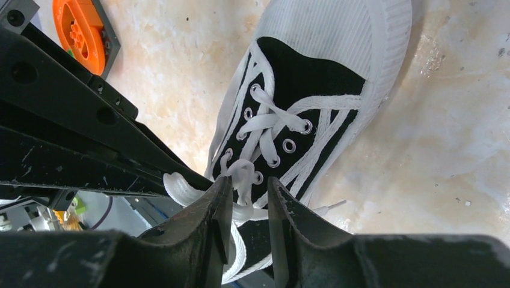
Q1. In the direction the gripper is pointing, how far off is the shoe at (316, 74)? (in centimetres)
A1. 3.8 centimeters

Q2. left or right to line up w/ the shoe?
A2. right

